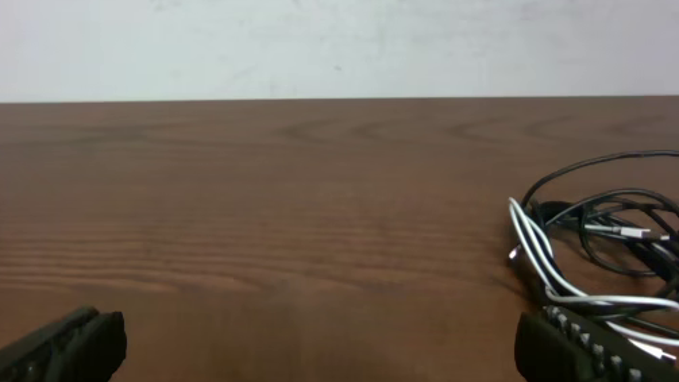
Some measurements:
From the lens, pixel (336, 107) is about 0.582 m away.
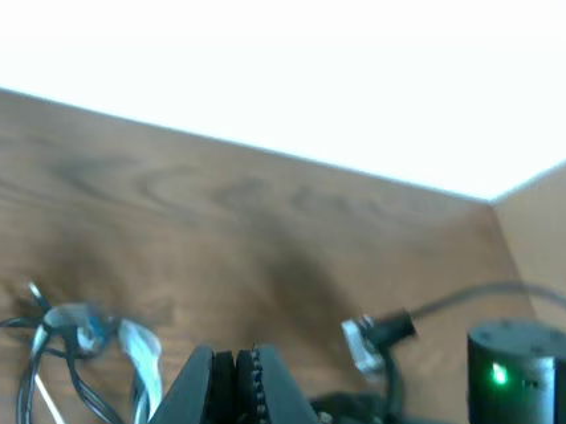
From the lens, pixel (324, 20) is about 0.489 m away.
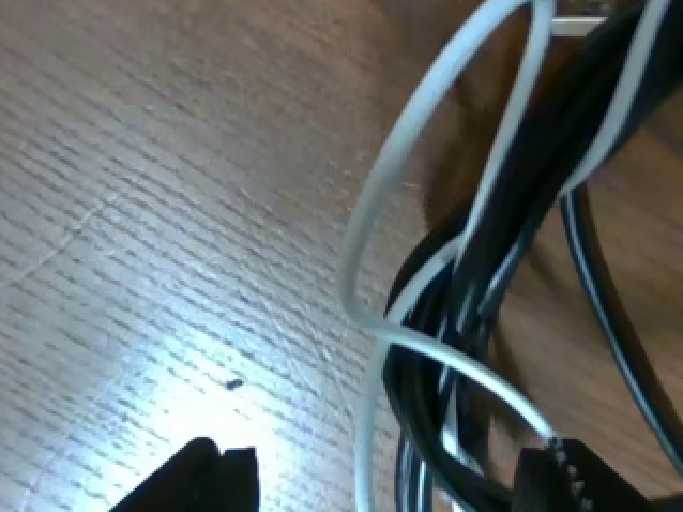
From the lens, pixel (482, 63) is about 0.150 m away.
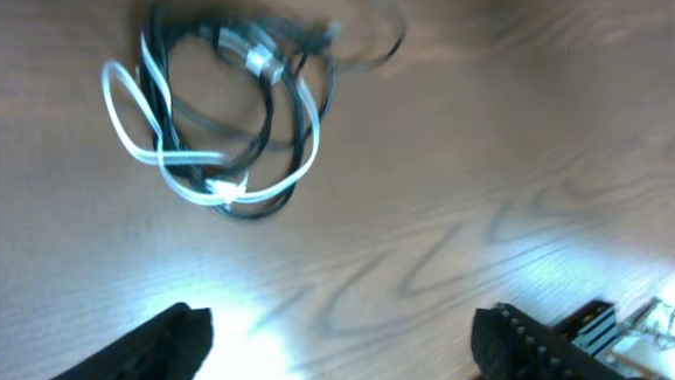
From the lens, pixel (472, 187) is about 0.448 m away.
